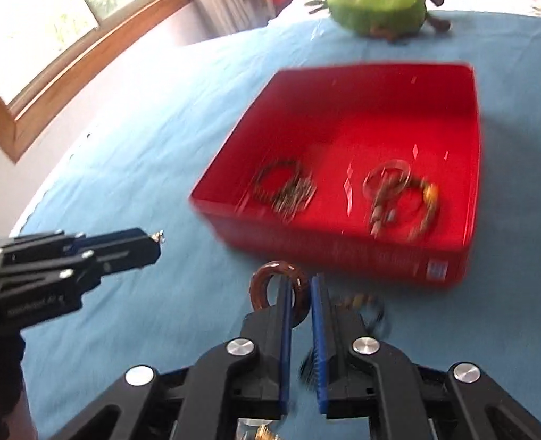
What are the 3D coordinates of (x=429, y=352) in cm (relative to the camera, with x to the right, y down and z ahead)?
(11.6, 10.2, 21.0)

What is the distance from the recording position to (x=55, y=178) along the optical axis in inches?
27.17

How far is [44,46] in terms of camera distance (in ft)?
3.805

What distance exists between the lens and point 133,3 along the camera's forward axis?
1.484 m

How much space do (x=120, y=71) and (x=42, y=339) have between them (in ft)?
5.004

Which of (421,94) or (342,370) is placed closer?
(342,370)

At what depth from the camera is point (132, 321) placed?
1.104 feet

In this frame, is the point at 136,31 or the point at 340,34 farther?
the point at 136,31

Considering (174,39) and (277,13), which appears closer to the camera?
(174,39)

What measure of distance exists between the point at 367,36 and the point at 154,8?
5.301 feet

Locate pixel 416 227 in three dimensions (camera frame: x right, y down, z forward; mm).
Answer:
(129, 8, 271)

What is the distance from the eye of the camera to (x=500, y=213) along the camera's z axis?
242 millimetres

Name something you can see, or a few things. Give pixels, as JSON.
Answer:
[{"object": "brown ring", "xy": [278, 283]}]

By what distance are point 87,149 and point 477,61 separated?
823 millimetres

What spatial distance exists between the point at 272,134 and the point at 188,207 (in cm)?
14.3

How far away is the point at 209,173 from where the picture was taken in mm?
328

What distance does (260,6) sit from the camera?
6.848ft

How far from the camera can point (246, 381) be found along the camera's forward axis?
7.2 centimetres
